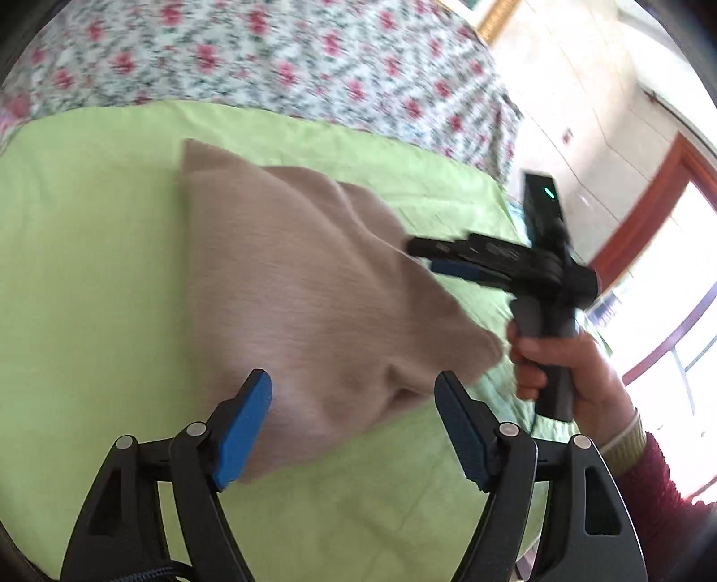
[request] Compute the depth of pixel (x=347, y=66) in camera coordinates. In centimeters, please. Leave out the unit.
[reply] 39.4
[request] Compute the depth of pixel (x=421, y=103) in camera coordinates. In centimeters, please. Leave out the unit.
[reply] 52.0
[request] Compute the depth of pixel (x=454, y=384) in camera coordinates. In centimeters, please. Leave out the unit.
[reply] 9.7
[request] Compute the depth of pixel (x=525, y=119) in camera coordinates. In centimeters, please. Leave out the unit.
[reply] 83.9
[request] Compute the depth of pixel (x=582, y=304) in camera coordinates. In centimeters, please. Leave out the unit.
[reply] 16.6
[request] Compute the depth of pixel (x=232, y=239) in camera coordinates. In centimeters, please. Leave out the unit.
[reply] 17.7
